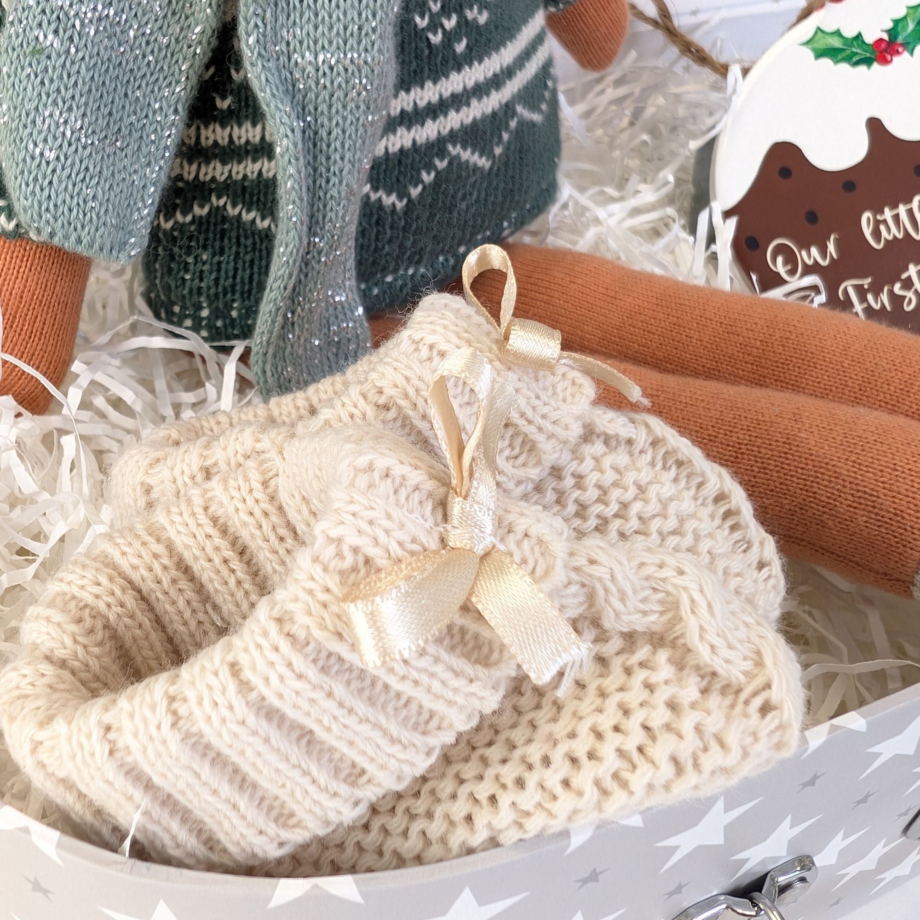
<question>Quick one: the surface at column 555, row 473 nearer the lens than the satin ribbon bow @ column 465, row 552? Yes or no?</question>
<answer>No.</answer>
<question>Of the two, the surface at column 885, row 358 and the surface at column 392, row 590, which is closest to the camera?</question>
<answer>The surface at column 392, row 590.</answer>
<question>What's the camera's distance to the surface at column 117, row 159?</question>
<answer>252 mm.</answer>
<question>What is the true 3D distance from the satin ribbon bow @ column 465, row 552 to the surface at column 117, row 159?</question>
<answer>109 mm.</answer>
